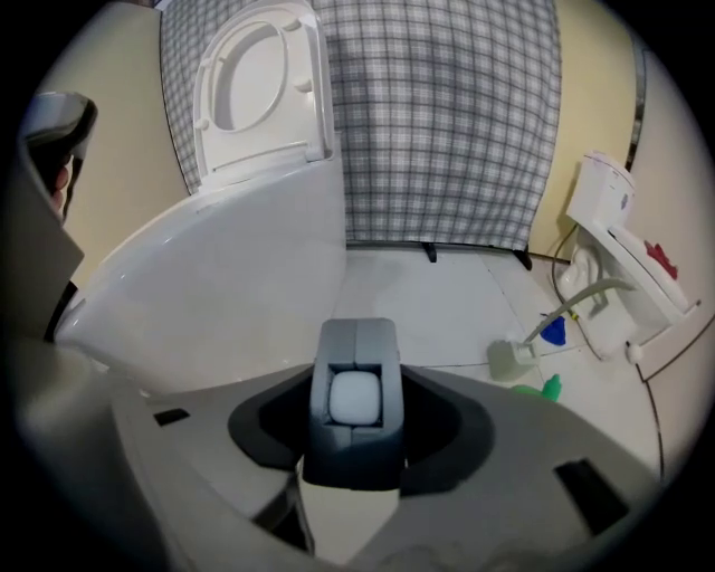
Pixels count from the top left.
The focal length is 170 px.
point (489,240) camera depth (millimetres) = 689
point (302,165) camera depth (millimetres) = 286
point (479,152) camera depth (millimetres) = 445
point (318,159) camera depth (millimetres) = 297
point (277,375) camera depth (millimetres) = 71
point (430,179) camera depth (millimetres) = 552
